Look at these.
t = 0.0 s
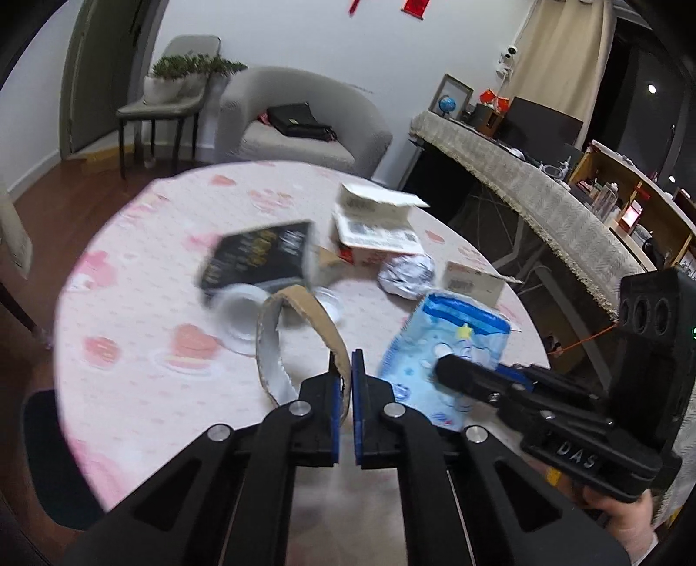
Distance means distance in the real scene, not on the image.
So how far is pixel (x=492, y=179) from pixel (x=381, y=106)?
88.3 centimetres.
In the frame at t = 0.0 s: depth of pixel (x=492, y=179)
90.2 centimetres.
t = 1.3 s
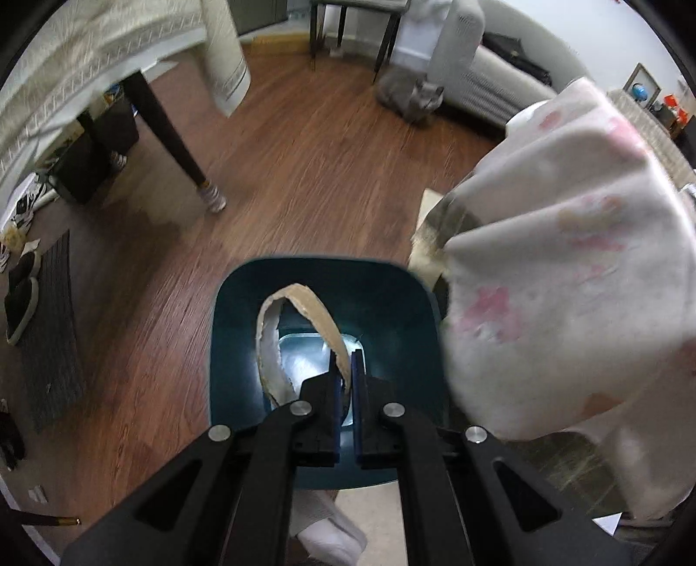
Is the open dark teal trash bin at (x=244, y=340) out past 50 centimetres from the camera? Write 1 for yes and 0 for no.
0
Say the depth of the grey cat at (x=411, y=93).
70.6 centimetres.
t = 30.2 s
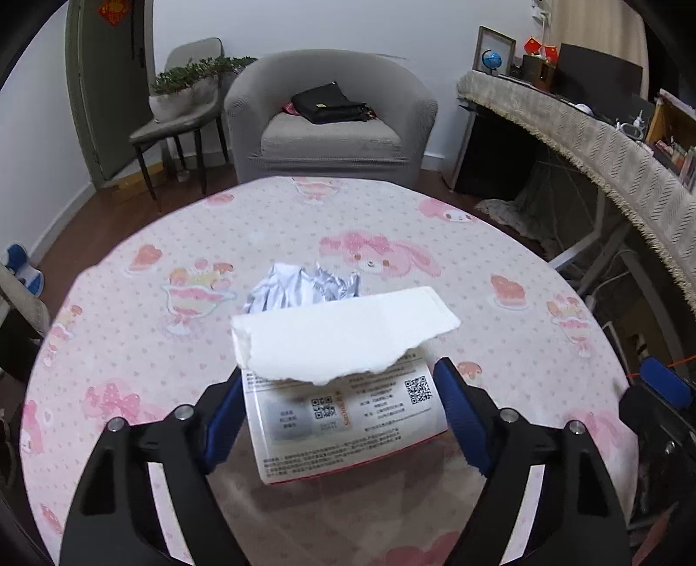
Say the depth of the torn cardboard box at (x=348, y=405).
8.9 centimetres.
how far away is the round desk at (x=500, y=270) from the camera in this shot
18.8 centimetres.
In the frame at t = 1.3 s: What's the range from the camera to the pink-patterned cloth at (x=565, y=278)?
12.6 centimetres.
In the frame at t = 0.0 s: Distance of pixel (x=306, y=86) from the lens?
112.1 centimetres.
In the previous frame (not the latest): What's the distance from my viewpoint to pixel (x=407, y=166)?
74.0 centimetres.
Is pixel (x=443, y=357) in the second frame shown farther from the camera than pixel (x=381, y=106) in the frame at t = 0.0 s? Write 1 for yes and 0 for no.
0
